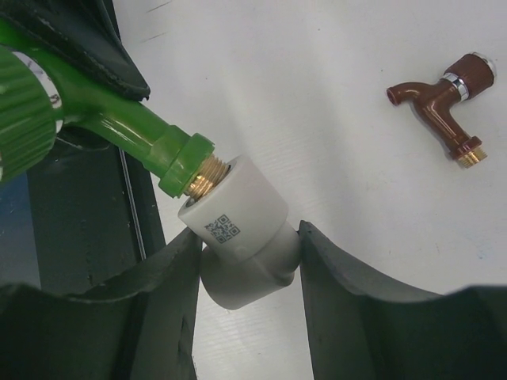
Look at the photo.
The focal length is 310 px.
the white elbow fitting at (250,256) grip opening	3.5 cm.
